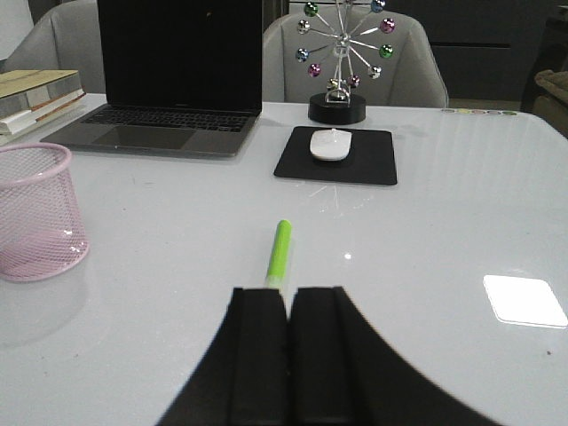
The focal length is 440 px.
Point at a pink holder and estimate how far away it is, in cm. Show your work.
Location: (44, 241)
Opposite edges: (44, 143), (44, 278)
Size in pixels = 278 - 143 = 135 px
Physical size ~ 12.7 cm
Distance from the camera = focal length * physical size / size in pixels = 440 * 12.7 / 135 = 41.4 cm
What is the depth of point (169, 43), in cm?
78.9
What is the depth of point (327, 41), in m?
0.992
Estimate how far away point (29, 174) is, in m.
0.422
